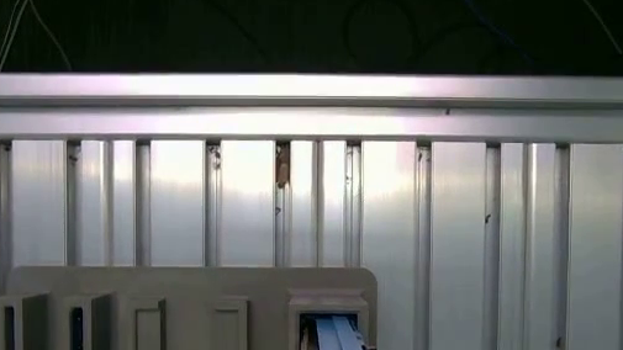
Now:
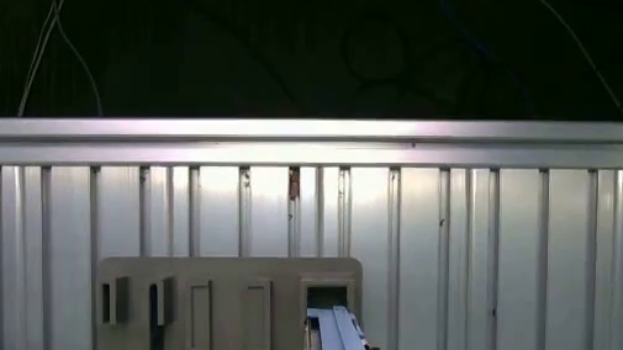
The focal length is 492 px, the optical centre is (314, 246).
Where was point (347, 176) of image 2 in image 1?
[356, 155]
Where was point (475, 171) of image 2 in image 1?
[535, 148]
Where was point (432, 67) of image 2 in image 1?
[442, 51]
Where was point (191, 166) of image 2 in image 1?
[139, 141]
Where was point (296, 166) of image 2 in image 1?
[286, 141]
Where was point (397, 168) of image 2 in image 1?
[427, 143]
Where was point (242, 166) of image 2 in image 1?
[210, 141]
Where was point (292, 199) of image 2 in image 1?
[281, 186]
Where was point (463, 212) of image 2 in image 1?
[518, 204]
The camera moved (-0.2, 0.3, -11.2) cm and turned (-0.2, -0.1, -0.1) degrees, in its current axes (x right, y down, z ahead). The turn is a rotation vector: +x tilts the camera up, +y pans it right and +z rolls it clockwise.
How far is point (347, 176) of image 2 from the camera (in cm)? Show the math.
Match in image 1: (356, 155)
Lens distortion: small
Corrected for the turn = (356, 155) rotated by (0.2, 0.1, 0.1) degrees = (357, 153)
Shift in y = 153 − 176 = -23 px
Pixels from centre = 153 − 246 = -93 px
Depth = (focal length × move down − pixels from centre × move ahead) / shift = (492 × 0.3 − (-93) × (-11.2)) / (-23) = (147.6 − 1041.6) / (-23) = -894 / (-23) = 38.9 cm
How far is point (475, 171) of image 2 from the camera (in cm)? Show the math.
Match in image 1: (535, 148)
Lens distortion: small
Corrected for the turn = (535, 148) rotated by (0.2, 0.1, 0.1) degrees = (536, 147)
Shift in x = 536 − 475 = 61 px
Pixels from centre = 536 − 314 = 222 px
Depth = (focal length × move right − pixels from centre × move ahead) / shift = (492 × (-0.2) − 222 × (-11.2)) / 61 = (-98.4 − (-2486.4)) / 61 = 2388 / 61 = 39.1 cm
